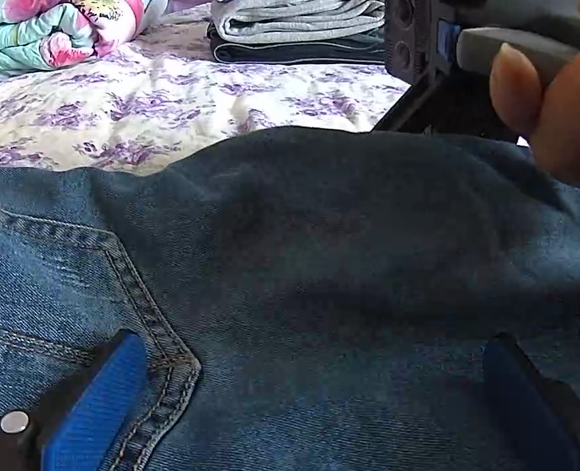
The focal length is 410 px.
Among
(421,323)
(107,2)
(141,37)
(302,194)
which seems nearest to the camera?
(421,323)

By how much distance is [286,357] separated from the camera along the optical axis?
10.4cm

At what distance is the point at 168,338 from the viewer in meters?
0.110

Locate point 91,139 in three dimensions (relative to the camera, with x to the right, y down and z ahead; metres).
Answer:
(-0.135, -0.064, 0.251)

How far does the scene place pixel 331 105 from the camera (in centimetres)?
34.3

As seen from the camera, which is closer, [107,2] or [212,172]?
[212,172]

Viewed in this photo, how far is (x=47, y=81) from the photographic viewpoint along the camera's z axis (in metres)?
0.354

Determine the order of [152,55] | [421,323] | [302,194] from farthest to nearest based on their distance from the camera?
1. [152,55]
2. [302,194]
3. [421,323]

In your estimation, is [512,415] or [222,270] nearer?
[512,415]

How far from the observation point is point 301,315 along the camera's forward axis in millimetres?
110

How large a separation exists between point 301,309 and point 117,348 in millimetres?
50

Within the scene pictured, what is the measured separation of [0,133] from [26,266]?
20.9 cm

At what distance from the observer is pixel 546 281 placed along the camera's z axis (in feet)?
0.352

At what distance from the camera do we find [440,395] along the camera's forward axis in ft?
0.308

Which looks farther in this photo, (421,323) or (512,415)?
(421,323)

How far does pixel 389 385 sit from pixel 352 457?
23 mm

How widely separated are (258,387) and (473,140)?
0.117 m

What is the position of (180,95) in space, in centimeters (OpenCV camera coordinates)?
(-10.2, -12.8, 35.4)

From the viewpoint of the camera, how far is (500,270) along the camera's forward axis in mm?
108

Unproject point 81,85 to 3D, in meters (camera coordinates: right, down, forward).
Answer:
(-0.192, -0.135, 0.325)

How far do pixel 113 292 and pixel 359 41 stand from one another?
0.492 metres

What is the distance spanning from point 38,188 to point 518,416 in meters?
0.166

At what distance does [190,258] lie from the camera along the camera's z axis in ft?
0.407
